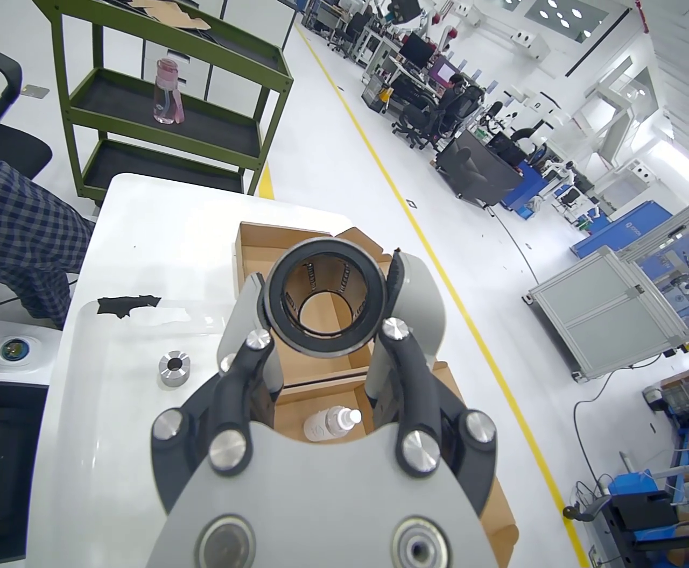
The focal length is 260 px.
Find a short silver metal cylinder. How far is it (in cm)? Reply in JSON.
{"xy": [175, 363], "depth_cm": 34.7}
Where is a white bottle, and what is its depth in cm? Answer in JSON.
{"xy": [334, 423], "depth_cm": 33.6}
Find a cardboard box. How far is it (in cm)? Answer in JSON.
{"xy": [259, 245], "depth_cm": 57.6}
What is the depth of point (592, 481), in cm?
142.1
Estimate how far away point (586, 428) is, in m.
1.695
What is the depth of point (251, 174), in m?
1.483
